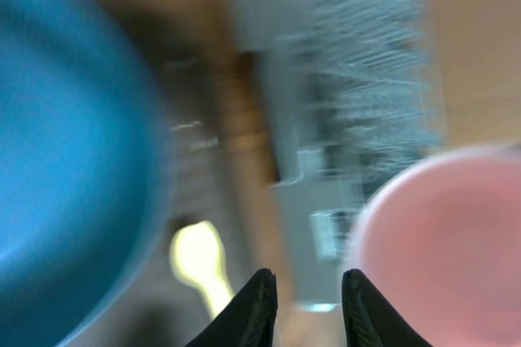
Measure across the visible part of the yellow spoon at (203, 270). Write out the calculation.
Actual size ≈ 4.5 cm
Opposite edges: (178, 279), (225, 264)
Size in pixels = √((225 − 178)² + (279 − 264)²) = 49 px
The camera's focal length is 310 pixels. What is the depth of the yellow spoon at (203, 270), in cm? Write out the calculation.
Distance = focal length × actual size / size in pixels = 310 × 4.5 / 49 = 28.5 cm
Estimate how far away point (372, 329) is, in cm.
6.3
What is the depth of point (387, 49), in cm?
59.0
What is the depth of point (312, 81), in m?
0.340
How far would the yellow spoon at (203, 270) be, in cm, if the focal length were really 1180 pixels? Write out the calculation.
Distance = focal length × actual size / size in pixels = 1180 × 4.5 / 49 = 108.4 cm
